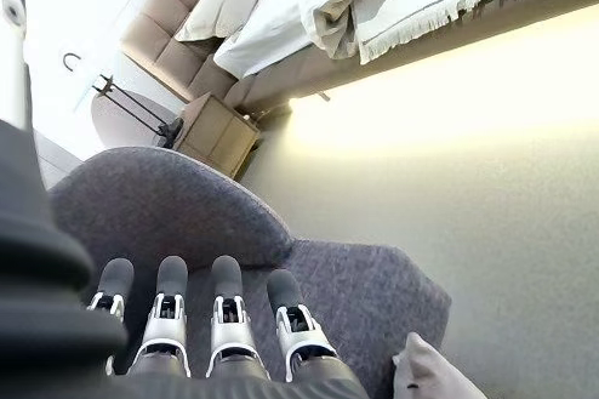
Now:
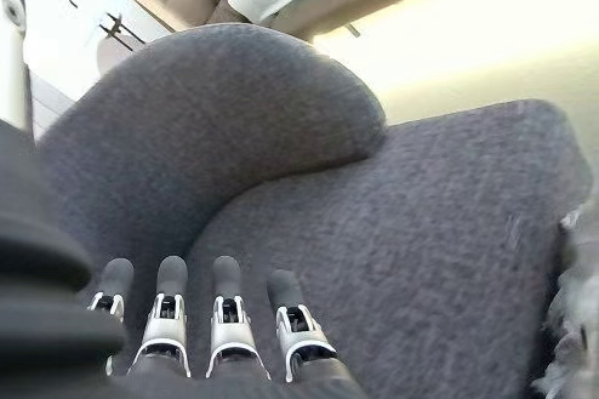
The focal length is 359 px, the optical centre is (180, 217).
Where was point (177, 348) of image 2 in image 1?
on the gripper
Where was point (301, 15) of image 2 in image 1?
[276, 79]
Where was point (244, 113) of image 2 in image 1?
[182, 216]
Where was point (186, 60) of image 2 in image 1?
[133, 173]
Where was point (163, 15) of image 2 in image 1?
[154, 70]
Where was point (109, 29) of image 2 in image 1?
[101, 89]
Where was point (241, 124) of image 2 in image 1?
[182, 223]
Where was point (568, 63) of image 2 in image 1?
[484, 163]
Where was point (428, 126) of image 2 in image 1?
[311, 254]
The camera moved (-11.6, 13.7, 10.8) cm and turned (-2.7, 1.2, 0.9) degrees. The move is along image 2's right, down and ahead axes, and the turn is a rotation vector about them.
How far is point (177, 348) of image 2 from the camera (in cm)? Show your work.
In image 1: it moves with the camera, so can't triangulate
Depth by eye ≈ 10.1 cm
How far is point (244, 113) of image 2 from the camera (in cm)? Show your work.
In image 1: (182, 216)
Lens distortion: small
Corrected for the turn = (182, 216) rotated by (2.7, -1.2, -0.9) degrees = (174, 199)
Disparity in y = 199 − 113 = 86 px
Pixels from centre = 199 − 217 = -18 px
Depth = (focal length × move down − pixels from centre × move ahead) ÷ disparity = (359 × 13.7 − (-18) × 10.8) ÷ 86 = (4918.3 − (-194.4)) ÷ 86 = 5112.7 ÷ 86 = 59.4 cm
